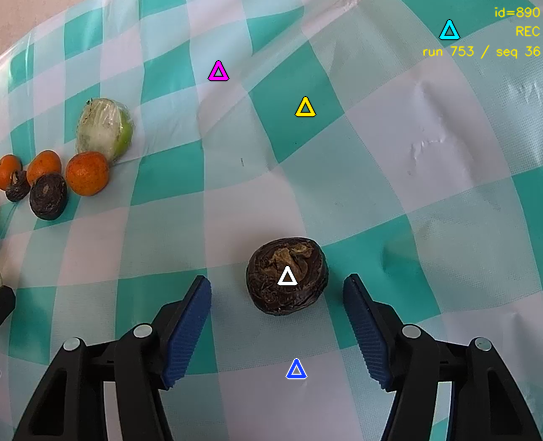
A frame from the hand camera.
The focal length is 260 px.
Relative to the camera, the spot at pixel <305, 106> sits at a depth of thirteen centimetres.
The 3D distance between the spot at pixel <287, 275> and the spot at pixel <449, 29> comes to thirteen centimetres.
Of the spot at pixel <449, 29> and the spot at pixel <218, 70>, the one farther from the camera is the spot at pixel <218, 70>.
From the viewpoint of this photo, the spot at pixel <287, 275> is eleven centimetres away.
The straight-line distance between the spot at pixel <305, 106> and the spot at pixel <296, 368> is thirteen centimetres.
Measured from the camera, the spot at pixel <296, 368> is ten centimetres away.
